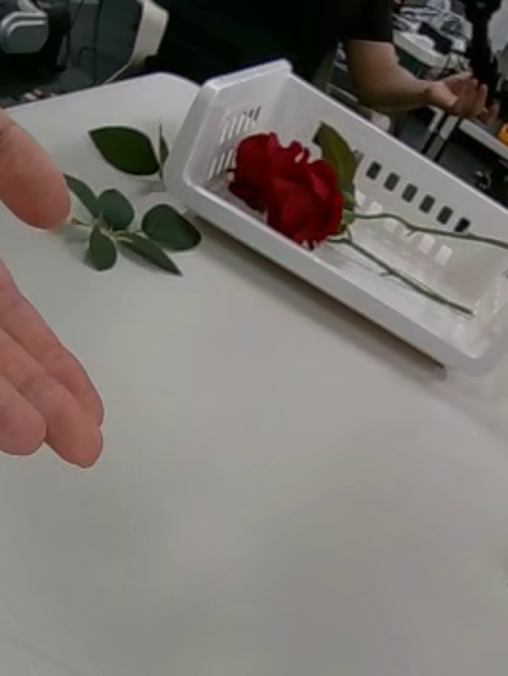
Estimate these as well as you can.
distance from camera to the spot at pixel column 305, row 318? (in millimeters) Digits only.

699

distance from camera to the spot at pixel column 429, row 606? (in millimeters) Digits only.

454

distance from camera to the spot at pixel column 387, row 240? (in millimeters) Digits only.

933

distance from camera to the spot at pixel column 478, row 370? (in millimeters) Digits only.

697

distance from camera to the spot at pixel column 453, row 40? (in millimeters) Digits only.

2892

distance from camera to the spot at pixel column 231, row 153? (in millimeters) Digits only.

832

